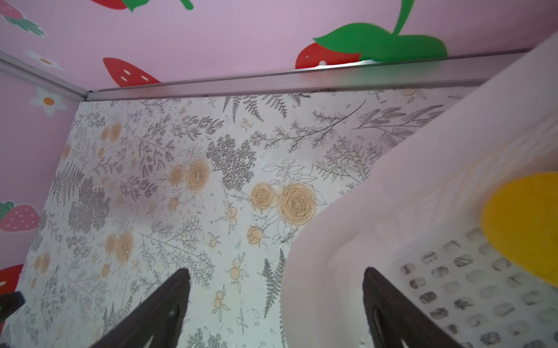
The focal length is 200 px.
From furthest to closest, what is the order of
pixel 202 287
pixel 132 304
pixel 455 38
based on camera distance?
pixel 132 304, pixel 202 287, pixel 455 38

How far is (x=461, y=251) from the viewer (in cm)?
13.2

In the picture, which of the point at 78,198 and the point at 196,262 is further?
the point at 78,198

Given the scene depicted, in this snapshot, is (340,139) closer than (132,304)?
Yes

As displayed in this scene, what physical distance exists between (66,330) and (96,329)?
9.3cm

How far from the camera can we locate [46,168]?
1.694 ft

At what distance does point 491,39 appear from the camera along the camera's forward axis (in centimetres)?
15.7

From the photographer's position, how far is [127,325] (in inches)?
2.45

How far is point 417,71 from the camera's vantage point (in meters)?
0.18

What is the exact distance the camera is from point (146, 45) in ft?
0.92

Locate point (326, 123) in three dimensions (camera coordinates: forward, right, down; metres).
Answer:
(0.201, 0.052, -0.045)

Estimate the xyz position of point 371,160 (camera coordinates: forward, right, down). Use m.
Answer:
(0.175, 0.085, -0.008)

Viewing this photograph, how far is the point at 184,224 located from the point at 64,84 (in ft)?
1.85

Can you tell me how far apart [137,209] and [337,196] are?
310mm

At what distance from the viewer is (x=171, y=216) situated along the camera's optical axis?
0.27 m

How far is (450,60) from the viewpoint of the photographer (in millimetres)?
177

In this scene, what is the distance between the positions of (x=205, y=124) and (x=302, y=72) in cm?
14.9

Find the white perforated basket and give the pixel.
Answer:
(393,196)
